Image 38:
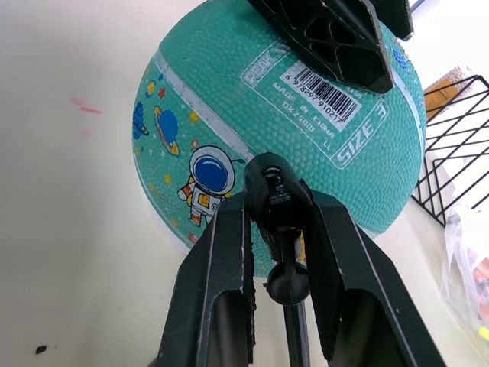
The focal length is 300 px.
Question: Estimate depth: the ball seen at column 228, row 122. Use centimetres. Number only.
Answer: 11.3

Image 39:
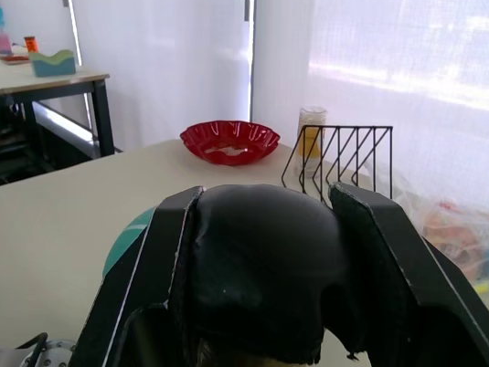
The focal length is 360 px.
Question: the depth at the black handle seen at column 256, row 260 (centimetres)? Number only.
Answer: 6.6

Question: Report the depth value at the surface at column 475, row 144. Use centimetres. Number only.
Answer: 72.3

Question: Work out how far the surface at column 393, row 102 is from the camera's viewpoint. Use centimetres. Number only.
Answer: 82.2

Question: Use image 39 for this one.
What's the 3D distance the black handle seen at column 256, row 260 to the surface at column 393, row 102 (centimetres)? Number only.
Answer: 85.3

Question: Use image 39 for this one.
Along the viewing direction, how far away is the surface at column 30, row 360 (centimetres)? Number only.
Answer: 27.8

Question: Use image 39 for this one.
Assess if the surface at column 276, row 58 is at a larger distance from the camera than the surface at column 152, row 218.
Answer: Yes.

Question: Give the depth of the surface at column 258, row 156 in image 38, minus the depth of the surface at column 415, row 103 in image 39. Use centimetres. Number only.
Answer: -68.5

